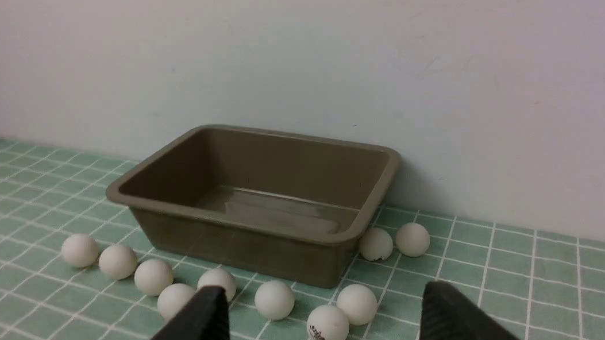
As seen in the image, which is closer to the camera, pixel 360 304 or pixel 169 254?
pixel 360 304

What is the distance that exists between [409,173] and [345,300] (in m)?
0.25

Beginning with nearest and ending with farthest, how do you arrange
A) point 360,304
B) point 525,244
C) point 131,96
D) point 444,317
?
1. point 444,317
2. point 360,304
3. point 525,244
4. point 131,96

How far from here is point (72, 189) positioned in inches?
32.05

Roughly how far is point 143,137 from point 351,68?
1.262ft

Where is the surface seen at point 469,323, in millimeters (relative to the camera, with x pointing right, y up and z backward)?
(30, -28, -93)

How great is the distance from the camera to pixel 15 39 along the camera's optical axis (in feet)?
2.81

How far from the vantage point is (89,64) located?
2.703 feet

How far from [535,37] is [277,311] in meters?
0.39

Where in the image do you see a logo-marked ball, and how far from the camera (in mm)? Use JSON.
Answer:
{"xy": [328, 326], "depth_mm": 477}

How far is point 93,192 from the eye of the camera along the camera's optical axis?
2.637 ft

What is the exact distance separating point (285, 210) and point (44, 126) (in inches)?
19.74

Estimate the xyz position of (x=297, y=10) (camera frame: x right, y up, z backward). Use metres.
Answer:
(-0.006, 0.195, -0.645)

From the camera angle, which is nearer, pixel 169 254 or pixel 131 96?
pixel 169 254

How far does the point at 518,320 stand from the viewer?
521 mm

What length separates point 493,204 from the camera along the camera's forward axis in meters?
0.67

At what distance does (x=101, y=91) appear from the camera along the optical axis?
2.759ft

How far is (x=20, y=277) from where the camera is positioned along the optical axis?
616mm
